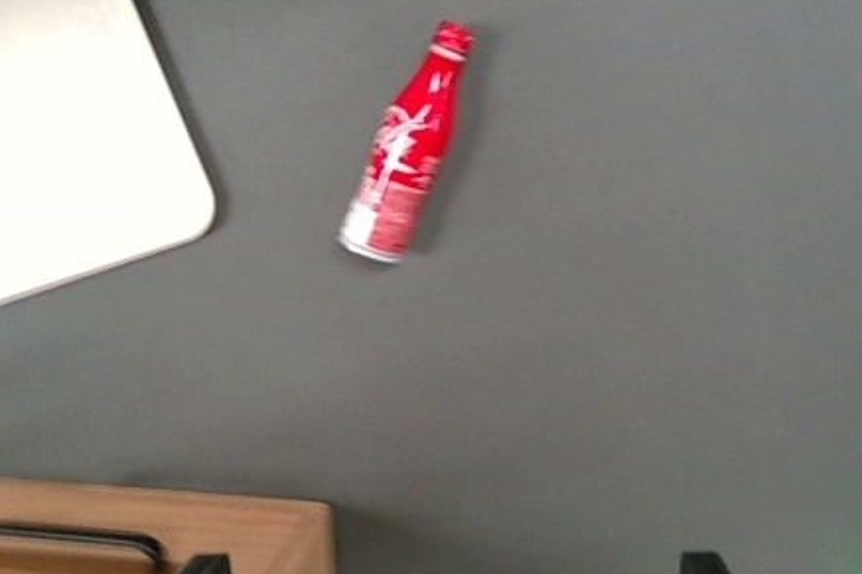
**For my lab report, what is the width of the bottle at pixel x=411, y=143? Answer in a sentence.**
It measures about 2.0 inches.

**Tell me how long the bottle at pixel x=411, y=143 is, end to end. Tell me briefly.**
Best guess, 7.4 inches.

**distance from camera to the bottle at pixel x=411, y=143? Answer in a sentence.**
It's roughly 22.5 inches from the lens.

